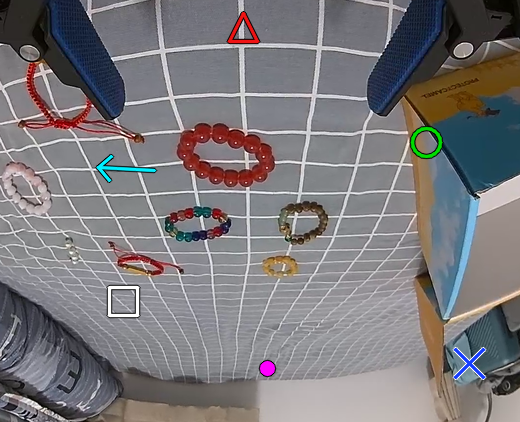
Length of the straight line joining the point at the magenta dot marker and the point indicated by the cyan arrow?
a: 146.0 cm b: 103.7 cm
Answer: b
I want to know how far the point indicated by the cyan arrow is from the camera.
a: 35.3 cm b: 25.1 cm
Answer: b
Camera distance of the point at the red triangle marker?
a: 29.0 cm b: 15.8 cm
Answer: b
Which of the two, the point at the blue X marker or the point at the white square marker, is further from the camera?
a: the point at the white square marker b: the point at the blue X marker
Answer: b
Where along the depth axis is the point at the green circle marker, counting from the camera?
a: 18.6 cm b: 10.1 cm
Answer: a
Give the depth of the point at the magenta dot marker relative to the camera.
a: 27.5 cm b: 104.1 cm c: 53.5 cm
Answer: b
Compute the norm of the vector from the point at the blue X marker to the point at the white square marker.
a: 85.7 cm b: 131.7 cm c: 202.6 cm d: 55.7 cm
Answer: b
